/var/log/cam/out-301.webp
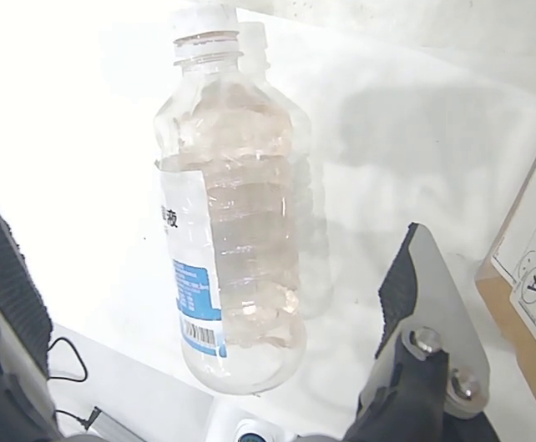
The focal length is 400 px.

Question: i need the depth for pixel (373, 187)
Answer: Around 21.4 centimetres

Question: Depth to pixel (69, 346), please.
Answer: Around 114.2 centimetres

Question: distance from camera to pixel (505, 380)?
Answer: Around 24.0 centimetres

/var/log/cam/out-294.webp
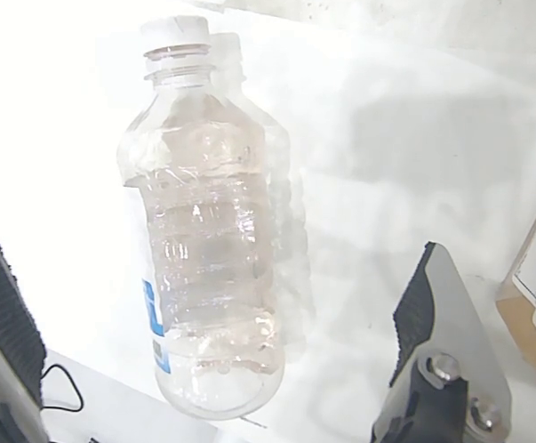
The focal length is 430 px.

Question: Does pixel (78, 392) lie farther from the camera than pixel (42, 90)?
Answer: Yep

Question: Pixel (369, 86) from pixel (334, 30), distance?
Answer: Around 3.0 centimetres

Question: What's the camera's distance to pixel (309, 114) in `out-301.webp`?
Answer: Around 20.6 centimetres

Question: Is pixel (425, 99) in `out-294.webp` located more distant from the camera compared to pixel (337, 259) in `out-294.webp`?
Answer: Nope

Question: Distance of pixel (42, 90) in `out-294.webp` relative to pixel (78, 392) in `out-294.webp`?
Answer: Around 115.1 centimetres

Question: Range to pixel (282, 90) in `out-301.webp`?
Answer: Around 20.4 centimetres

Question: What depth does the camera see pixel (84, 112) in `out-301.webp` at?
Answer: Around 22.9 centimetres

